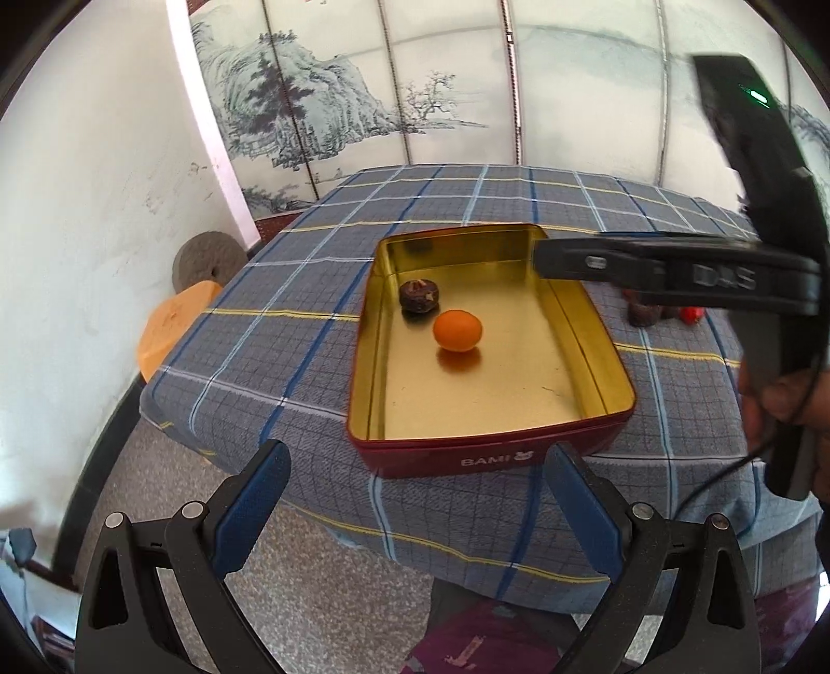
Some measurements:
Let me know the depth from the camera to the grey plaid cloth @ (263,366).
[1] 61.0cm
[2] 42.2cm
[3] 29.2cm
3
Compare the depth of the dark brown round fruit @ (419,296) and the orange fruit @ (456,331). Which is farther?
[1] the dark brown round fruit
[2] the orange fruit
1
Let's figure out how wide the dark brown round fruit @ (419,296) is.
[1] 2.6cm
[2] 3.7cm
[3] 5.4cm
2
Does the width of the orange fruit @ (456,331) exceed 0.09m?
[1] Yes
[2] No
2
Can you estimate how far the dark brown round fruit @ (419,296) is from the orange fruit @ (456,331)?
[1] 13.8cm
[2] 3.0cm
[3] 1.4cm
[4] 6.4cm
4
